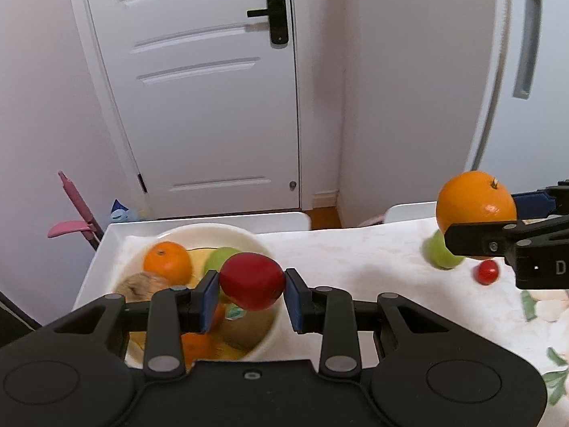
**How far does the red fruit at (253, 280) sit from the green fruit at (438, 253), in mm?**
279 millimeters

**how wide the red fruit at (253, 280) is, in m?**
0.032 meters

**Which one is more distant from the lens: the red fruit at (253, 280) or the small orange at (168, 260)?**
the small orange

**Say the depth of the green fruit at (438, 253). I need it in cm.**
30.7 centimeters

